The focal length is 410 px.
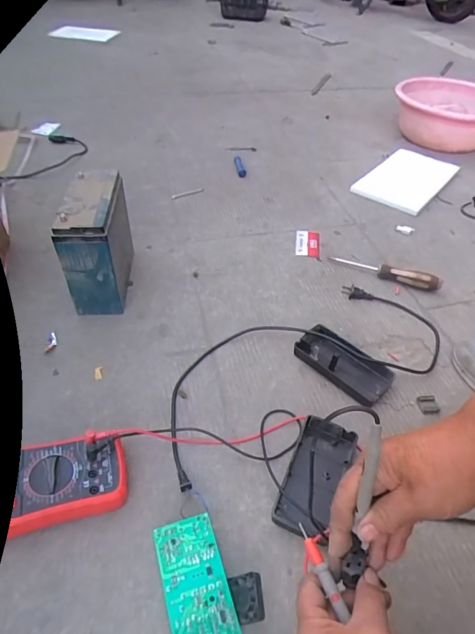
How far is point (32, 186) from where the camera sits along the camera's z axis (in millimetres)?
973

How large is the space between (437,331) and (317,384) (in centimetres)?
25.5

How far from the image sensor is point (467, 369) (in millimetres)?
626

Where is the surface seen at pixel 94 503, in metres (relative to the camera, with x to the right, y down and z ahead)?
(-0.156, 0.203, 0.444)

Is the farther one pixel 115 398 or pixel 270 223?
pixel 270 223

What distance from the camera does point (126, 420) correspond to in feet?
1.818

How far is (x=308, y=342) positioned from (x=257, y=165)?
0.671 metres

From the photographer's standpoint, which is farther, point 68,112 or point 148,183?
point 68,112

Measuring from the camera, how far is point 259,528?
0.466 meters

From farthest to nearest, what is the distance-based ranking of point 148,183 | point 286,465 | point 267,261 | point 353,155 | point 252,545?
point 353,155 > point 148,183 > point 267,261 > point 286,465 > point 252,545

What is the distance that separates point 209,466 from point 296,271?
42.6cm

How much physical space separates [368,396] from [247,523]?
0.249m

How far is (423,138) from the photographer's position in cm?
124.1

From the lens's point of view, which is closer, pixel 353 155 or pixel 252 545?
pixel 252 545

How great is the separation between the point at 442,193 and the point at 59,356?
3.249ft

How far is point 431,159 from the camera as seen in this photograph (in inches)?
46.59

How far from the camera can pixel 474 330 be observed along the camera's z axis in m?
0.712

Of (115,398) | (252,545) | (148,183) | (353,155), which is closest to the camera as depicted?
(252,545)

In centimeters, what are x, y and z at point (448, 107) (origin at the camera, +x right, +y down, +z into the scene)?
(73.7, -73.3, 142.6)

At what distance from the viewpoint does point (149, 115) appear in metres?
1.305

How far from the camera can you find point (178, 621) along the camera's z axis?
0.378 meters

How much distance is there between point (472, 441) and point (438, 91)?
4.929ft

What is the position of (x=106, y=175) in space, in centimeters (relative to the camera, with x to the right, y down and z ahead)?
(-21.6, -23.4, 67.3)
